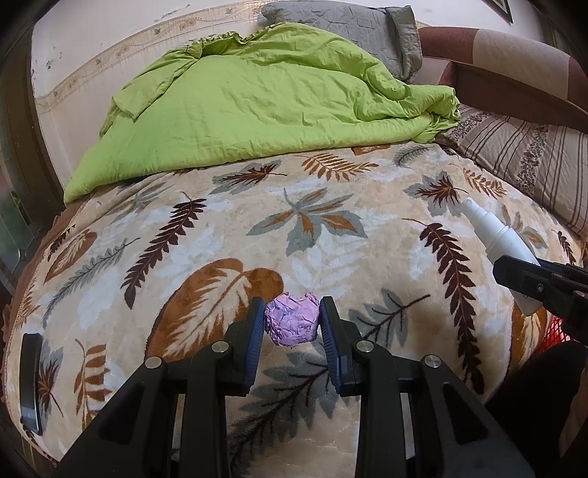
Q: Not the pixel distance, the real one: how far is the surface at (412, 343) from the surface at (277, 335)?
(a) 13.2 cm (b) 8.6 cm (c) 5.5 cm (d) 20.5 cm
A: a
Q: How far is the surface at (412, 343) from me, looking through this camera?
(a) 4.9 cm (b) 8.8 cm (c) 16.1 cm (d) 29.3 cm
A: c
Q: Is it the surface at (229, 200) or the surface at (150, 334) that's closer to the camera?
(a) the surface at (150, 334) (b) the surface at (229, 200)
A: a
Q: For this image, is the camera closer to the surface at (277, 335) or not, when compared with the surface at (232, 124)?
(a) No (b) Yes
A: b
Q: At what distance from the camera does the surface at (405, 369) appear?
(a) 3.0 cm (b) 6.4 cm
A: b
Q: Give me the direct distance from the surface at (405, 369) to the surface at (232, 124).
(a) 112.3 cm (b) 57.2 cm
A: b
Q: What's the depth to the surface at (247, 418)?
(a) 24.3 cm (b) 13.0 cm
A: b
